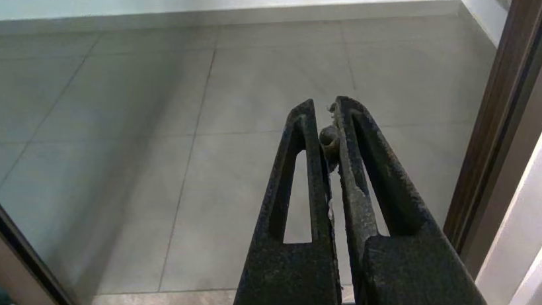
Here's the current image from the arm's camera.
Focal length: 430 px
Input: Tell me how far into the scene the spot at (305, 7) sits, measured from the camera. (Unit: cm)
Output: 216.3cm.
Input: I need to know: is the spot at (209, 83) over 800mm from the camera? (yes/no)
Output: Yes.
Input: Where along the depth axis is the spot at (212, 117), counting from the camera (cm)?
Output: 160.3cm.
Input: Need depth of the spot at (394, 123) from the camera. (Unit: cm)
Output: Its depth is about 149.8cm.
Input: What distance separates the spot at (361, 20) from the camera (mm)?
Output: Somewhere near 1981mm.
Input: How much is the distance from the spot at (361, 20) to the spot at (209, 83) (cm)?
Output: Best guess: 80.6cm.
